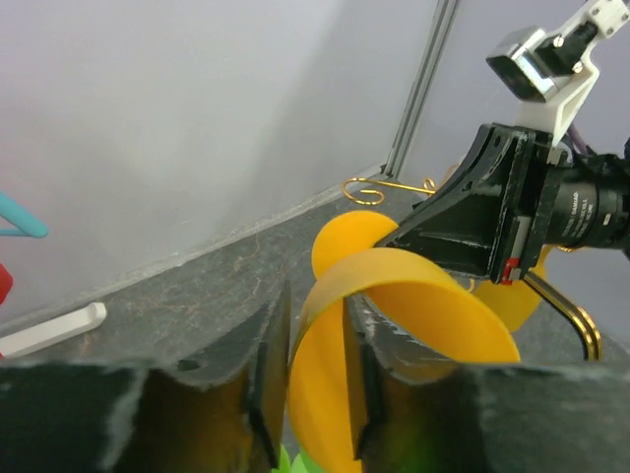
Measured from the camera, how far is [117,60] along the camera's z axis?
44.0cm

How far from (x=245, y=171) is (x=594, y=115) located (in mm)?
621

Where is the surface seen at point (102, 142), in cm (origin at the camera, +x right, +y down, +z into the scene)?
(-27.8, -11.9, 48.5)

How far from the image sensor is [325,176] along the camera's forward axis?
2.828ft

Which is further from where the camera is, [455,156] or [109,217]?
[455,156]

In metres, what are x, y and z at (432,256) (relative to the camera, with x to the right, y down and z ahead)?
(0.078, 0.015, 0.270)

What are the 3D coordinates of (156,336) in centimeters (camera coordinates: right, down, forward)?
(-25.6, 15.6, 59.2)

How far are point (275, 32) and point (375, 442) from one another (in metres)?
0.593

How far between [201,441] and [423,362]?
0.042 meters

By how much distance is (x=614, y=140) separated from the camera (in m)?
0.659

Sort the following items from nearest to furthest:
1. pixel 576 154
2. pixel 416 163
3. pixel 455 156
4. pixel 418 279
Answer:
pixel 418 279
pixel 576 154
pixel 455 156
pixel 416 163

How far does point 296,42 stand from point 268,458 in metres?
0.608

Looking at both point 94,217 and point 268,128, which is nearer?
point 94,217

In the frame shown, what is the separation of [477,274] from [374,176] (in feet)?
2.536

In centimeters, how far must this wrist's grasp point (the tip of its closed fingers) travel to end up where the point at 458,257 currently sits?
15.3

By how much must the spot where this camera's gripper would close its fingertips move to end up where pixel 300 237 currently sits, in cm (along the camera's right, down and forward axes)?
(-4.0, -1.5, 64.7)

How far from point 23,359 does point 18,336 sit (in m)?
0.033

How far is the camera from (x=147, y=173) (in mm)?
553

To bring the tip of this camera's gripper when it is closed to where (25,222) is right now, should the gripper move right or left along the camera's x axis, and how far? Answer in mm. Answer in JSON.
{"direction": "left", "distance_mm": 174}

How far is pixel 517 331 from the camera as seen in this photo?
705 millimetres

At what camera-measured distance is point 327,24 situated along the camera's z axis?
602mm

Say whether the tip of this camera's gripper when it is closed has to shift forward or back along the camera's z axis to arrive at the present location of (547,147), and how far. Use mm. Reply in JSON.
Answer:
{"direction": "forward", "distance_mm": 72}

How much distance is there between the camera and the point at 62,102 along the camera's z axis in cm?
43.1

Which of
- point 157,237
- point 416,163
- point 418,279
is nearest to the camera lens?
point 418,279

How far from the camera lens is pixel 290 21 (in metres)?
0.555

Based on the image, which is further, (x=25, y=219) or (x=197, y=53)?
(x=197, y=53)

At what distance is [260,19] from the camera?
52.3cm
